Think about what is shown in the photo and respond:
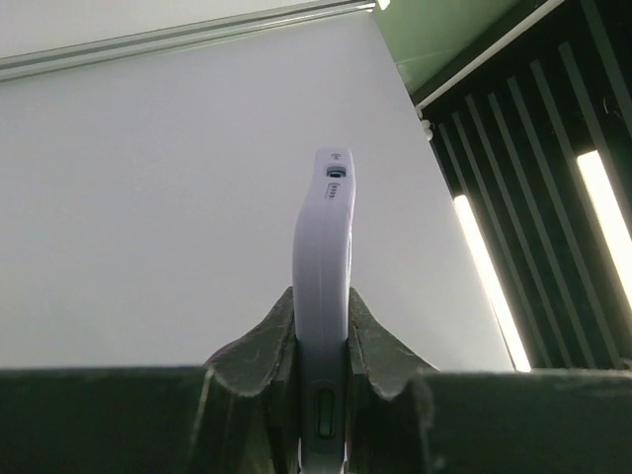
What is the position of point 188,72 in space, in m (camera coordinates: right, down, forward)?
(-0.246, -0.317, 0.826)

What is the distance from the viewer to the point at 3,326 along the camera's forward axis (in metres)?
0.693

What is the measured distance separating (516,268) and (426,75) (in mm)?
1268

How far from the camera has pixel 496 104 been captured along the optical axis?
220.8 cm

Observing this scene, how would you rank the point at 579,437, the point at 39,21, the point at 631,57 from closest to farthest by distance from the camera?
the point at 579,437
the point at 39,21
the point at 631,57

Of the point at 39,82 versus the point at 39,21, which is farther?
the point at 39,82

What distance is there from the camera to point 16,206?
721 millimetres

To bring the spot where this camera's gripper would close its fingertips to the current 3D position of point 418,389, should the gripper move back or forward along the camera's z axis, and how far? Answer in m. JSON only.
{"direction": "back", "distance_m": 0.115}

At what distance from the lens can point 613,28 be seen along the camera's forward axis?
1582 millimetres

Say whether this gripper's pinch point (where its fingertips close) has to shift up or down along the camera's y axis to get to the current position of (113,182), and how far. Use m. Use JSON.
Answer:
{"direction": "up", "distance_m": 0.118}

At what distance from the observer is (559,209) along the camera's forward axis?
2.056 m

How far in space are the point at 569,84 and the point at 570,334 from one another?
1381 mm

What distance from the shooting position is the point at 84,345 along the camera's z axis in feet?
2.371

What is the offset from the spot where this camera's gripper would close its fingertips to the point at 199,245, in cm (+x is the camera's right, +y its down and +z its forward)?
(-21.7, -0.5, 64.4)

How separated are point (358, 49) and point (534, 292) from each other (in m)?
2.145

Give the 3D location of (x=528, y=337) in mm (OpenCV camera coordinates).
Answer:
(1362, 641, 2650)

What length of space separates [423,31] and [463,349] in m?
1.329

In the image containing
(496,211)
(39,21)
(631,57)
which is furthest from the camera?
(496,211)

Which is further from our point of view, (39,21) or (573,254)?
(573,254)

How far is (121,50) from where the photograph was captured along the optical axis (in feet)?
2.571

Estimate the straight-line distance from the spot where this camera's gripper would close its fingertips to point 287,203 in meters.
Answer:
0.703

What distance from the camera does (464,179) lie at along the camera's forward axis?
2.693m

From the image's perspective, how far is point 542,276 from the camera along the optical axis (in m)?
2.353

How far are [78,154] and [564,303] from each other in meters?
2.469

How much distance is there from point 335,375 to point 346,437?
14mm

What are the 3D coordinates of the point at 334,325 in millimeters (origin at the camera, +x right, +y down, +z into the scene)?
(4, 20, 95)

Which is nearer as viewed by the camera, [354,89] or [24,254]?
[24,254]
